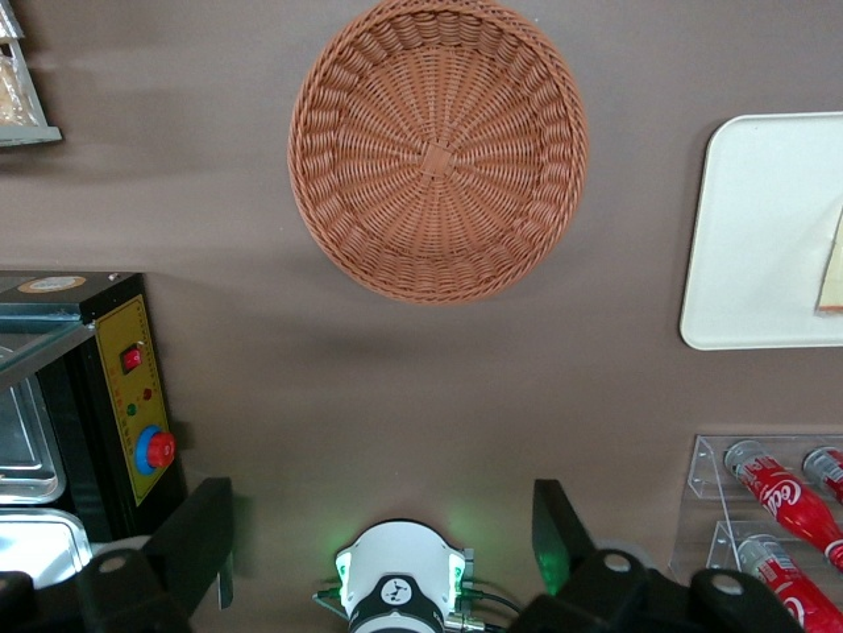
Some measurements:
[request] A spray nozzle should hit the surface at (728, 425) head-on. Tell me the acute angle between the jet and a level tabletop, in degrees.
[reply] 90
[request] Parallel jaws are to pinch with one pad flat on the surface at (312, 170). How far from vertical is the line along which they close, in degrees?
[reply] 54
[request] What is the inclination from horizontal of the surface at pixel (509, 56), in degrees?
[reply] 56
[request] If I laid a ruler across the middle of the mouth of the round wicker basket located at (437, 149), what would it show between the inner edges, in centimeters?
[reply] 27.5
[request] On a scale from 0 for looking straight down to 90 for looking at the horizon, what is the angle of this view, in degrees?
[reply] 21
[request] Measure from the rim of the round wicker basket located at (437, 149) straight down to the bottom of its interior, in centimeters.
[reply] 4.5
